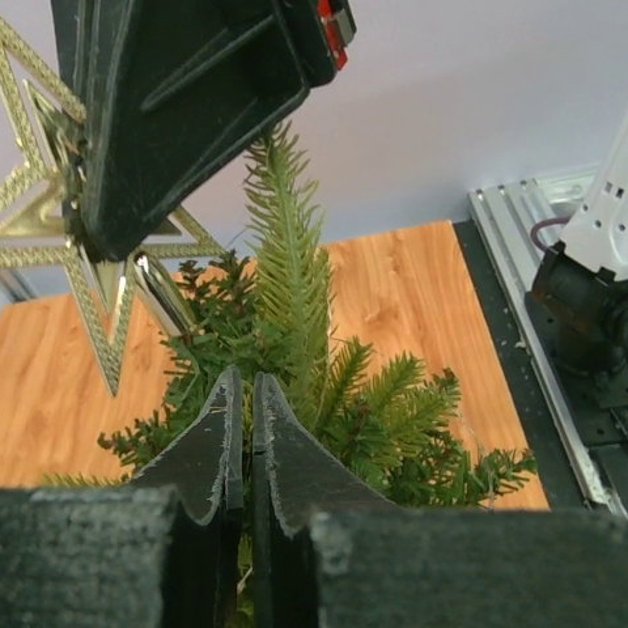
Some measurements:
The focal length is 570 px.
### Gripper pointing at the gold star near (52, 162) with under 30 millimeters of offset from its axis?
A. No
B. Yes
A

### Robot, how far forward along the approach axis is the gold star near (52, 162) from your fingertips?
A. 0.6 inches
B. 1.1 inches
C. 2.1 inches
B

